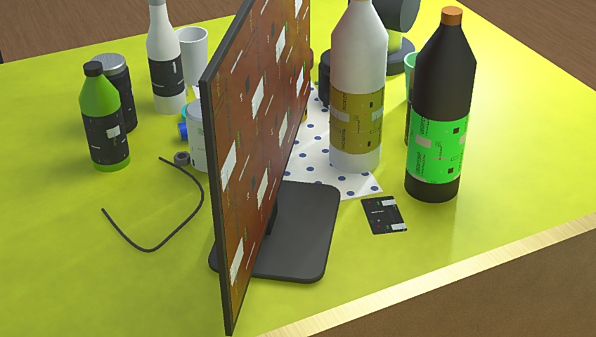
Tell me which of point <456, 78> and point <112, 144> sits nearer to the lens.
point <456, 78>
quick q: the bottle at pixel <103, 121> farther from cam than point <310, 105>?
No
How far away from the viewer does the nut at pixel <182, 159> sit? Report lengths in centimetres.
127
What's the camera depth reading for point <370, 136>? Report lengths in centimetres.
121
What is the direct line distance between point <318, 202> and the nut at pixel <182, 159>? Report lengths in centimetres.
26
